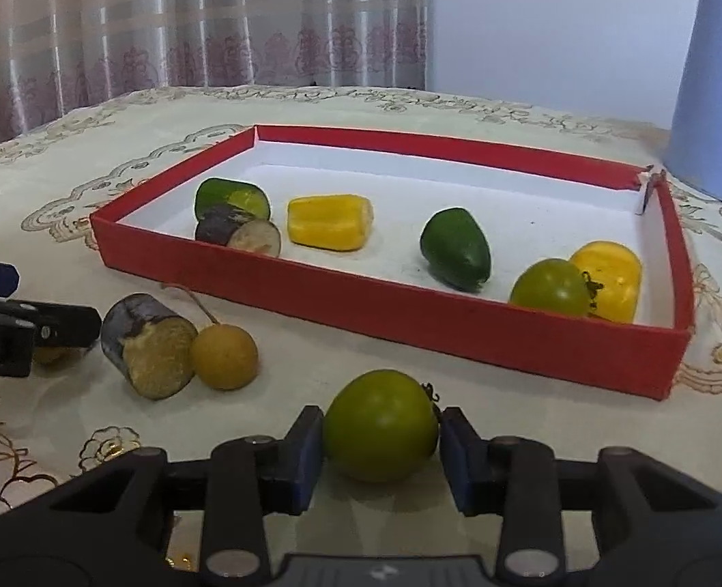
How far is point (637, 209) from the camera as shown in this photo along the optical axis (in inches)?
12.23

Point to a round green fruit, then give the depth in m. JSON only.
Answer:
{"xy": [383, 435], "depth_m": 0.127}

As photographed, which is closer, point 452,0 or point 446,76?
point 452,0

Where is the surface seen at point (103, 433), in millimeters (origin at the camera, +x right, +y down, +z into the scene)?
(-100, 54, 174)

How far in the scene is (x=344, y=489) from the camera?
155mm

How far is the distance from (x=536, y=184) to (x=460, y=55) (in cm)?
111.4

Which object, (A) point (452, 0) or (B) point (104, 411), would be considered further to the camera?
(A) point (452, 0)

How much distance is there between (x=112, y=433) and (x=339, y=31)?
50.54 inches

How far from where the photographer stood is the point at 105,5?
0.855 m

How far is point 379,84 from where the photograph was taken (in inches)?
53.19

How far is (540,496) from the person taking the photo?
7.2 cm

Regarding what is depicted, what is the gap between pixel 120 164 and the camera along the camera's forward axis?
459 mm

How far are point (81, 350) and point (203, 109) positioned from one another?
502 mm

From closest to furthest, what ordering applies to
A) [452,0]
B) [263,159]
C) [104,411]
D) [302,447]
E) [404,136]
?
[302,447], [104,411], [404,136], [263,159], [452,0]

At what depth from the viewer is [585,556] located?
11.9cm

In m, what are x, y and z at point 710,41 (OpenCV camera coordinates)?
(0.305, -0.224, 0.329)

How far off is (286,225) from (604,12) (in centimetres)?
108.4

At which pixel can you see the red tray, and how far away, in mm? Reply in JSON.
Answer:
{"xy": [398, 317], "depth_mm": 207}

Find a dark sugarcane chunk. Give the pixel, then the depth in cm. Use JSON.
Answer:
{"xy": [149, 345], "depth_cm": 17.9}

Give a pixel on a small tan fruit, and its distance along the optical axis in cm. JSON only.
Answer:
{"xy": [224, 355], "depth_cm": 18.6}

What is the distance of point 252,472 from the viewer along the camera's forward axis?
3.22 inches
